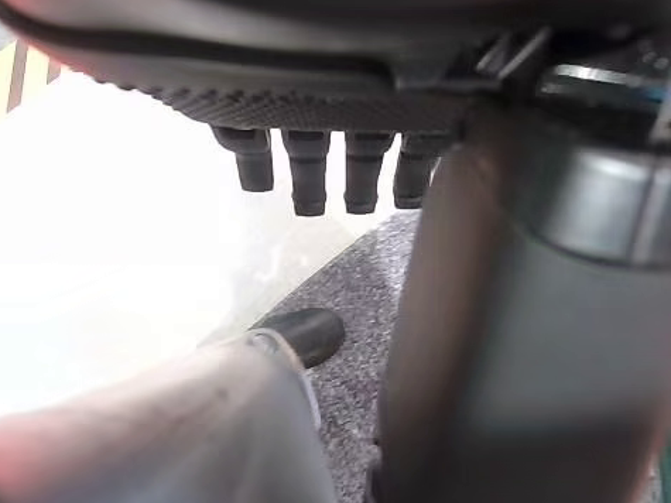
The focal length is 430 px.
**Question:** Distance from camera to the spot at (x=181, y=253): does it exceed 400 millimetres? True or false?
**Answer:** True

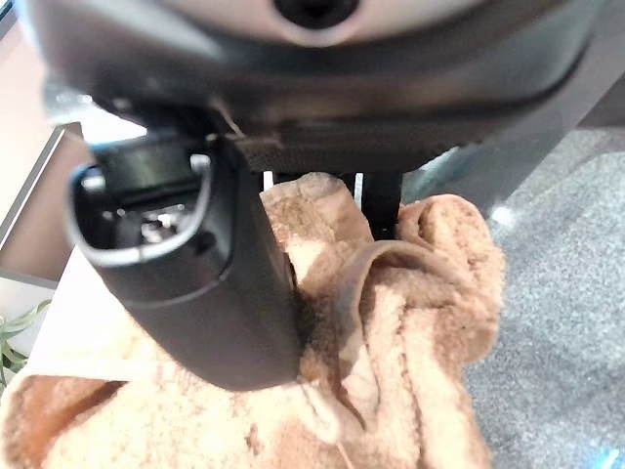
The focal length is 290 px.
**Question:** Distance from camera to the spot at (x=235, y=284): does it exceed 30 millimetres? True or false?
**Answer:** True

